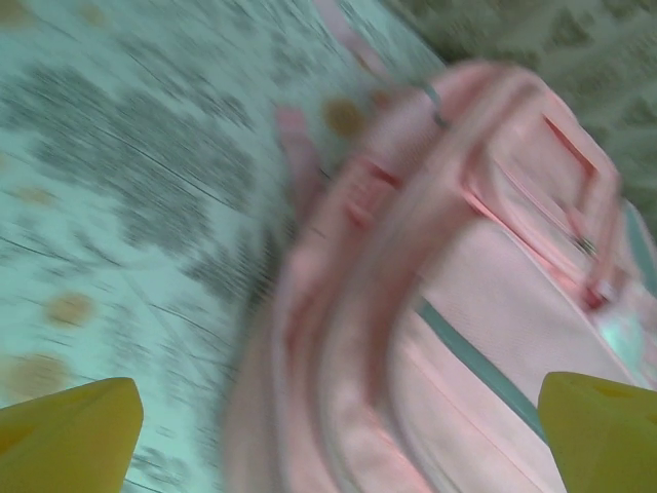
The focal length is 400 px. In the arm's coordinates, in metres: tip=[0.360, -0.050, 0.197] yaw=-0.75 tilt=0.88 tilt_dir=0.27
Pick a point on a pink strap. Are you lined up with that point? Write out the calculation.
Pink strap: at (304, 161)
Where the gripper would land if lowered straight down: (179, 372)
Offset right in the image ≈ 0.082 m
Offset up in the image ≈ 0.161 m
Image right, in the arm's axes = (cos(yaw), sin(yaw)) = (cos(-0.75), sin(-0.75)) = (0.732, -0.682)
Image up, in the arm's axes = (-sin(yaw), cos(yaw)) = (0.682, 0.732)
Move = offset right * image right + offset up * image up = 0.082 * (0.732, -0.682) + 0.161 * (0.682, 0.732) = (0.170, 0.062) m
New position = tip + move = (0.360, -0.050) + (0.170, 0.062) = (0.530, 0.012) m
Distance to move = sqrt(0.170^2 + 0.062^2) = 0.181 m
Lined up (within 0.02 m)? 0.181 >= 0.02, so no
